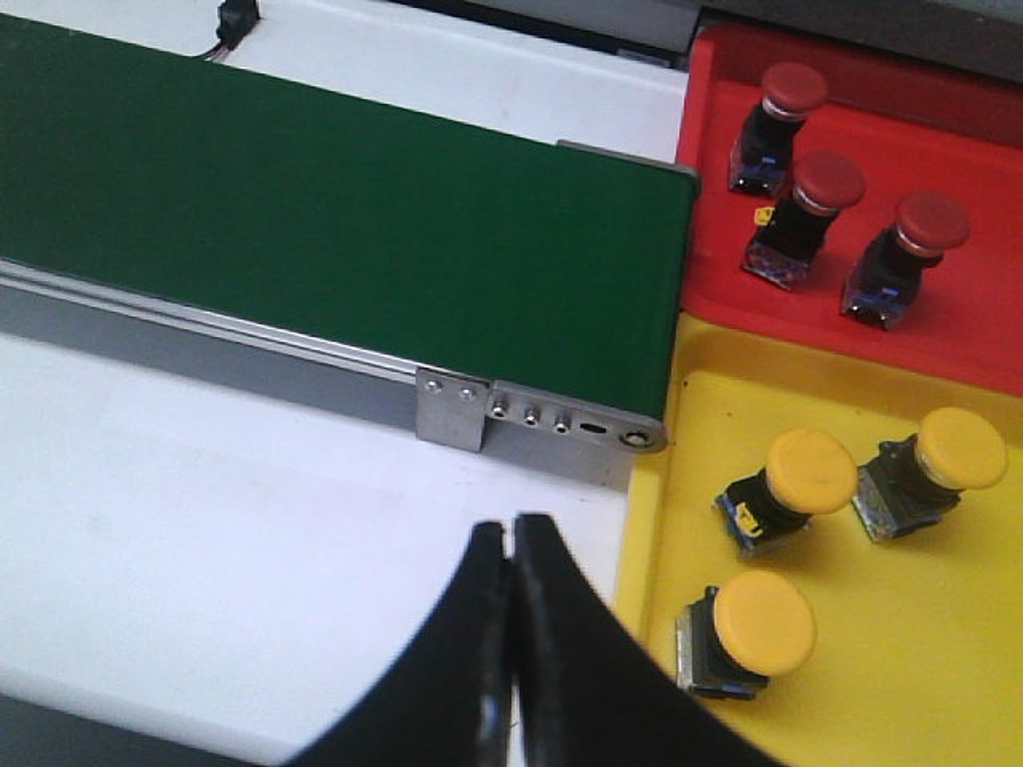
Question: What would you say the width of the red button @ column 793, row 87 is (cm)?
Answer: 3.5 centimetres

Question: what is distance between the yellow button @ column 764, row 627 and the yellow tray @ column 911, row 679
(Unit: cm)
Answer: 12.1 centimetres

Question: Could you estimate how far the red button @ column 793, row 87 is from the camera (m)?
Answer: 0.449 metres

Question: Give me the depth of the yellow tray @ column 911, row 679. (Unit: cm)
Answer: 35.9 centimetres

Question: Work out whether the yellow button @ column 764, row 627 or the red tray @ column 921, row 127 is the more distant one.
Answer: the red tray

